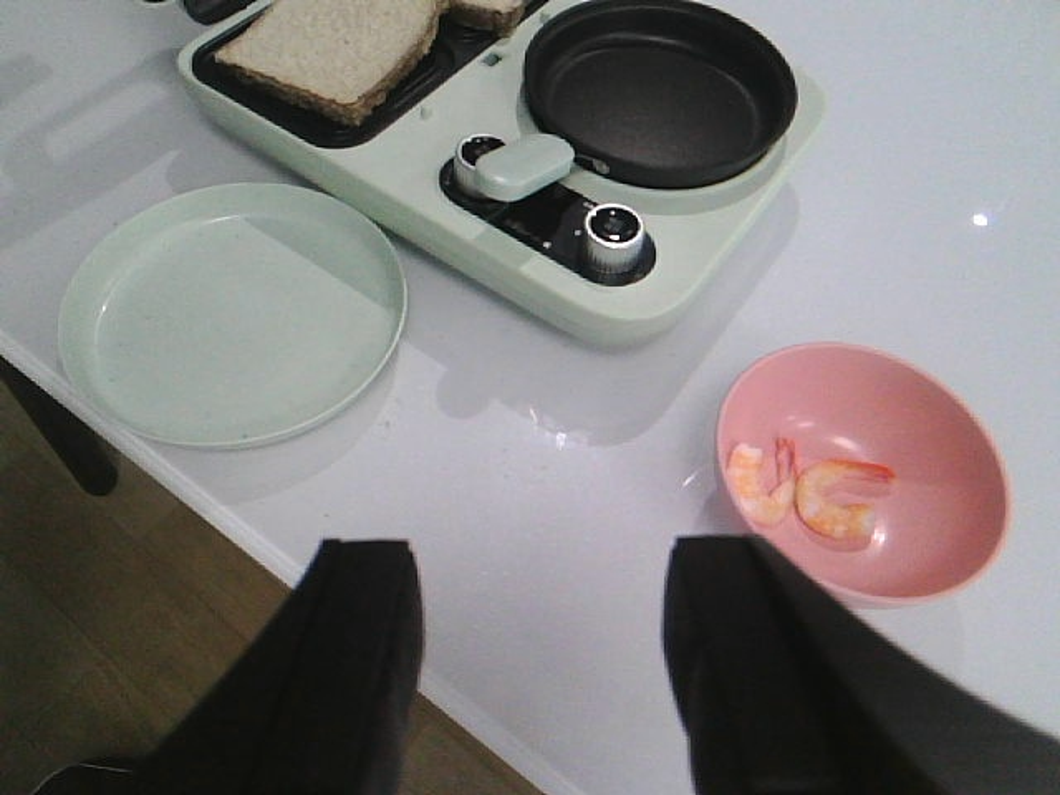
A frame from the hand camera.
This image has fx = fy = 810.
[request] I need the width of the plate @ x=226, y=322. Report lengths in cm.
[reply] about 18.2 centimetres
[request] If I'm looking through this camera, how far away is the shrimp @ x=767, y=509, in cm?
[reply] about 40.6 centimetres
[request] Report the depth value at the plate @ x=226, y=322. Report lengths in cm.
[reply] about 46.3 centimetres
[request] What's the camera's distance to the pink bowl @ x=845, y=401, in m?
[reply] about 0.424 metres
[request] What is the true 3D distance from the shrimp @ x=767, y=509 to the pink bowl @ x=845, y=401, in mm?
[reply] about 72 millimetres
